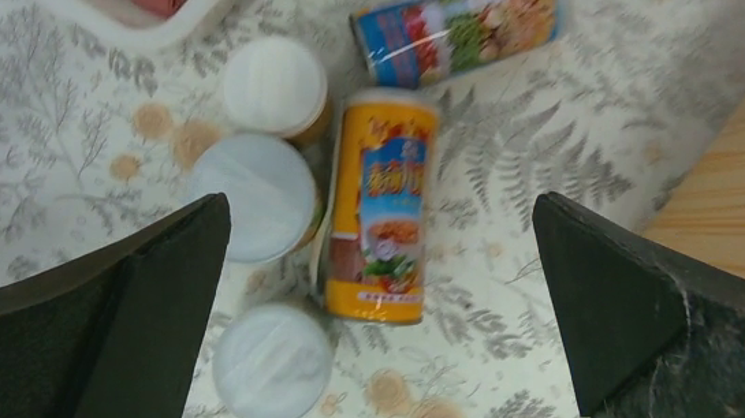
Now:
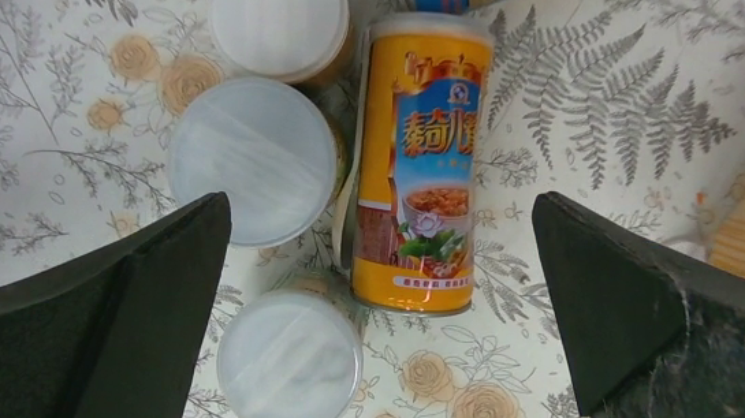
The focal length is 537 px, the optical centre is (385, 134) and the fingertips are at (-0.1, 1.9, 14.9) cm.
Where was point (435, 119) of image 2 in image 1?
[391, 168]
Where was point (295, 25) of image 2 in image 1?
[286, 95]
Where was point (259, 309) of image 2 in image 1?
[248, 319]
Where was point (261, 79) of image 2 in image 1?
[258, 135]
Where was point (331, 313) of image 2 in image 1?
[307, 321]
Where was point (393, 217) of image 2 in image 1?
[358, 245]
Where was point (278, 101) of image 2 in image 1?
[271, 150]
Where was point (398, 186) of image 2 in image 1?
[362, 220]
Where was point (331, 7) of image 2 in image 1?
[313, 82]
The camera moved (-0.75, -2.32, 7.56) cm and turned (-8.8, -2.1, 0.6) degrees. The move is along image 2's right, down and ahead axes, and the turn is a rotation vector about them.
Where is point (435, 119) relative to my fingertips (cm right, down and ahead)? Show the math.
In image 1: (391, 168)
Lens distortion: small
Corrected for the turn = (391, 168) rotated by (8.8, 2.1, -0.6) degrees = (411, 85)
Parallax in y = 85 - 119 = -34 px
Pixels from centre = 85 - 134 = -49 px
Depth = (focal length * move down - pixels from centre * move ahead) / parallax = (537 * (-2.32) - (-49) * 7.56) / (-34) = (-1245.84 - (-370.44)) / (-34) = -875.4 / (-34) = 25.7 cm
Right of the camera = (x - centre x) * depth / focal length = (435 - 385) * 25.7 / 537 = 2.4 cm
Down from the camera = (y - centre y) * depth / focal length = (119 - 134) * 25.7 / 537 = -0.7 cm
From the fingertips = (right, down, depth) - fingertips = (2.4, -0.7, 25.7) - (-0.1, 1.9, 14.9) = (2.5, -2.6, 10.8) cm
Between the fingers? no
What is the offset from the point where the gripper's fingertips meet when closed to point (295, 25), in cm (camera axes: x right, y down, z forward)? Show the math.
In image 1: (286, 95)
Lens distortion: small
Corrected for the turn = (286, 95) rotated by (8.8, 2.1, -0.6) degrees = (303, 12)
Parallax in y = 12 - 25 = -13 px
Pixels from centre = 12 - 134 = -122 px
Depth = (focal length * move down - pixels from centre * move ahead) / parallax = (537 * (-2.32) - (-122) * 7.56) / (-13) = (-1245.84 - (-922.32)) / (-13) = -323.52 / (-13) = 24.9 cm
Right of the camera = (x - centre x) * depth / focal length = (295 - 385) * 24.9 / 537 = -4.2 cm
Down from the camera = (y - centre y) * depth / focal length = (25 - 134) * 24.9 / 537 = -5.1 cm
From the fingertips = (right, down, depth) - fingertips = (-4.2, -5.1, 24.9) - (-0.1, 1.9, 14.9) = (-4.1, -7.0, 10.0) cm
Between the fingers? no
